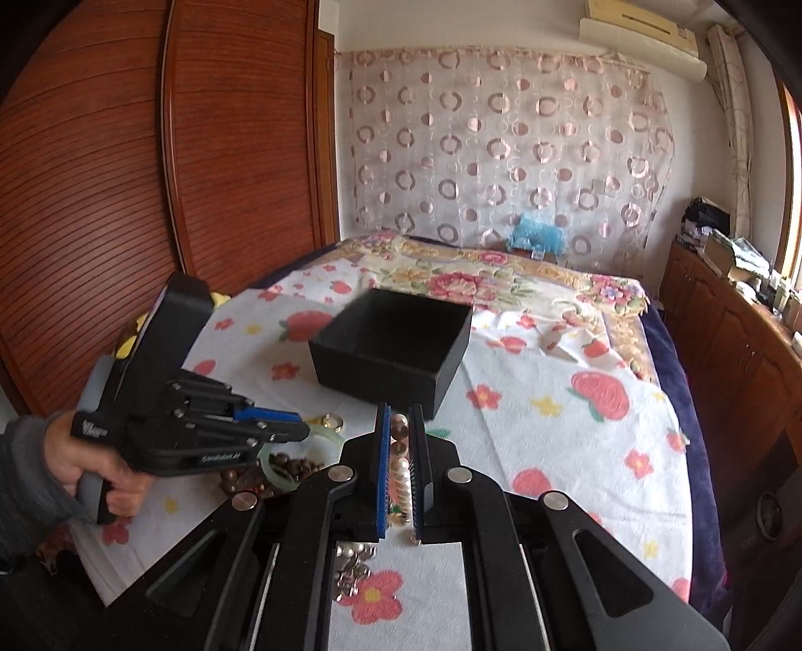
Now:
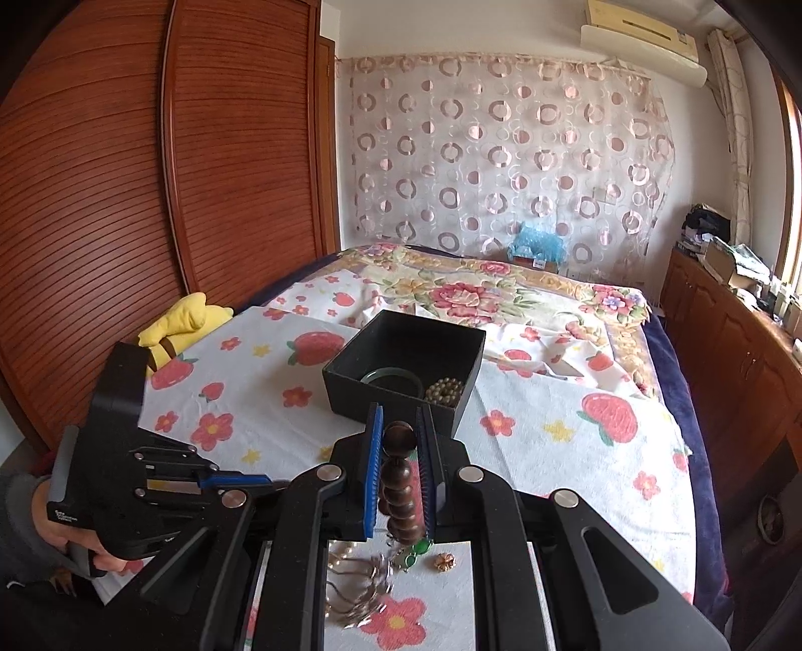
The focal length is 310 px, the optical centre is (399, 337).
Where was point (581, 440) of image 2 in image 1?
[569, 416]
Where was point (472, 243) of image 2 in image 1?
[471, 235]
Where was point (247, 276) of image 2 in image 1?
[245, 265]
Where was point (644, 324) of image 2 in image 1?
[642, 315]
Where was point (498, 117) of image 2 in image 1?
[497, 110]
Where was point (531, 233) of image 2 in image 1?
[530, 224]
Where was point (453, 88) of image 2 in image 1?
[453, 81]
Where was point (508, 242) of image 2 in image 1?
[507, 234]
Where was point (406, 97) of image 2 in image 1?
[405, 90]
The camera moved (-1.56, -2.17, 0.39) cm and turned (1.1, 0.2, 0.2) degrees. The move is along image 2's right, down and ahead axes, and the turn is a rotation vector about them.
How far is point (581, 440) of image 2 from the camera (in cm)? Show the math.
Match in image 1: (569, 416)
Lens distortion: too large to triangulate
Depth by eye ~ 26.1 cm
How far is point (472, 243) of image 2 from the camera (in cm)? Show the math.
Match in image 1: (471, 235)
Lens distortion: small
Without the rotation = (471, 235) rotated by (-1.1, -0.2, -0.2) degrees = (469, 241)
Disparity in x = 469 - 472 = -3 px, too small to triangulate
Depth by eye ~ 204.8 cm
